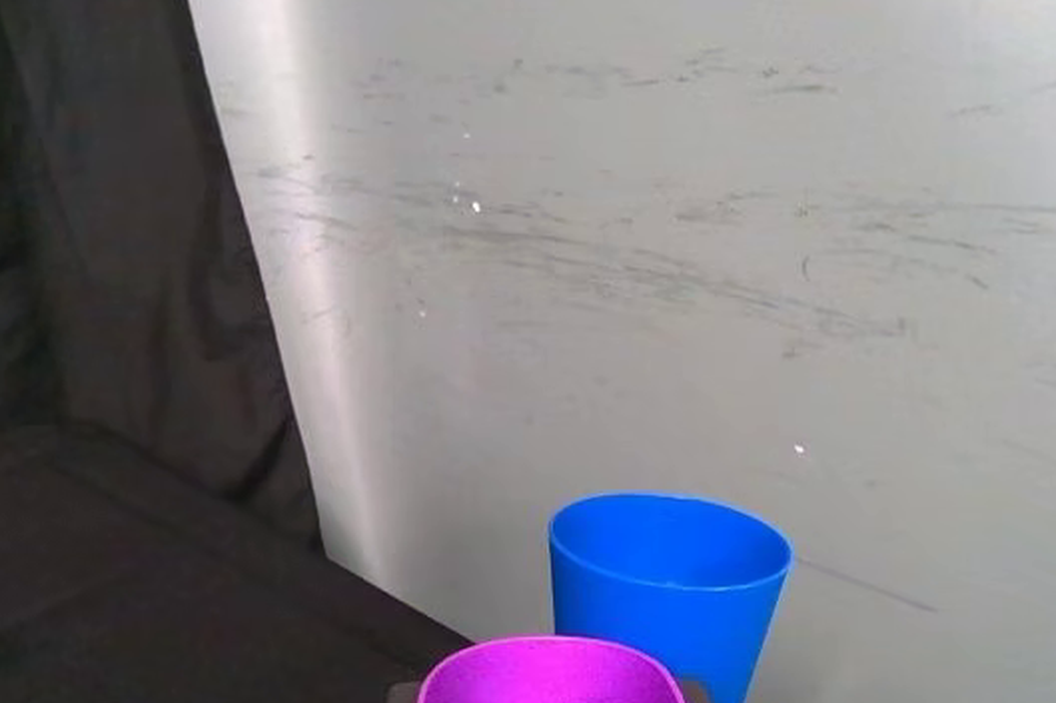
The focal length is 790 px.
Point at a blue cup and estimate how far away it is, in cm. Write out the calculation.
Pixel: (683, 598)
Endpoints: (552, 567), (762, 638)
Size in the image = √((762 − 552)² + (638 − 567)²) = 222 px
True size ≈ 5.8 cm
Distance = focal length × true size ÷ size in the image = 790 × 5.8 ÷ 222 = 20.6 cm
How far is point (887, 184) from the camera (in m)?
0.462
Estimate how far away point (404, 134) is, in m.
0.738
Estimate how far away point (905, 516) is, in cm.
52.6
